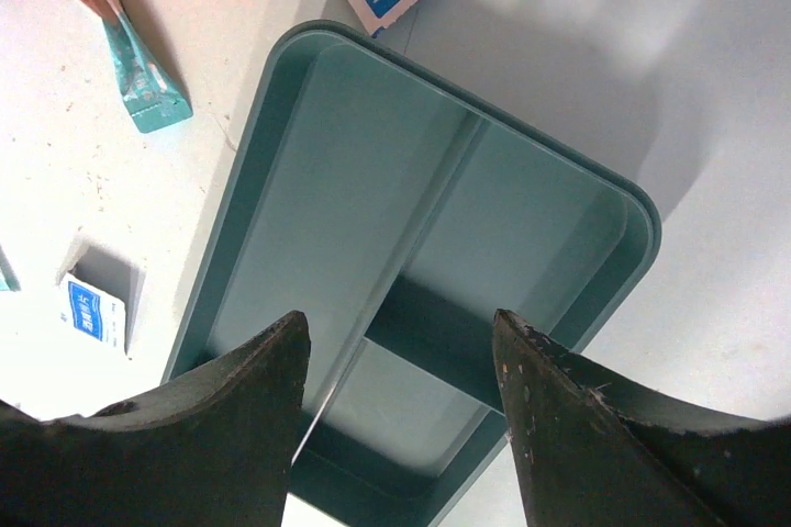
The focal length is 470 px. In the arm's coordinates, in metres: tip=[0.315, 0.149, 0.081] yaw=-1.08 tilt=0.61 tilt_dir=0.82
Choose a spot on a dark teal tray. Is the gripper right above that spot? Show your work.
Dark teal tray: pixel (415, 216)
Spot straight below the gripper: (434, 258)
Error right in the image: about -0.008 m
Error up in the image: about 0.018 m
Image right, in the arm's axes = (cos(yaw), sin(yaw)) = (cos(-1.08), sin(-1.08)) = (0.471, -0.882)
Image up, in the arm's axes = (-sin(yaw), cos(yaw)) = (0.882, 0.471)
Move = error right * image right + error up * image up = -0.008 * (0.471, -0.882) + 0.018 * (0.882, 0.471) = (0.012, 0.016) m
Target = tip + move = (0.315, 0.149) + (0.012, 0.016) = (0.327, 0.165) m
Distance to move = sqrt(0.012^2 + 0.016^2) = 0.02000 m
Lined up (within 0.02 m)? 0.02000 >= 0.02, so no
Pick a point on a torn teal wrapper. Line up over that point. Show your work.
Torn teal wrapper: pixel (153, 99)
Spot straight below the gripper: (434, 258)
Error right in the image: about -0.126 m
Error up in the image: about 0.068 m
Image right, in the arm's axes = (cos(yaw), sin(yaw)) = (cos(-1.08), sin(-1.08)) = (0.471, -0.882)
Image up, in the arm's axes = (-sin(yaw), cos(yaw)) = (0.882, 0.471)
Move = error right * image right + error up * image up = -0.126 * (0.471, -0.882) + 0.068 * (0.882, 0.471) = (0.001, 0.143) m
Target = tip + move = (0.315, 0.149) + (0.001, 0.143) = (0.316, 0.292) m
Distance to move = sqrt(0.001^2 + 0.143^2) = 0.143 m
Lined up before the move (within 0.02 m)? 0.143 >= 0.02, so no
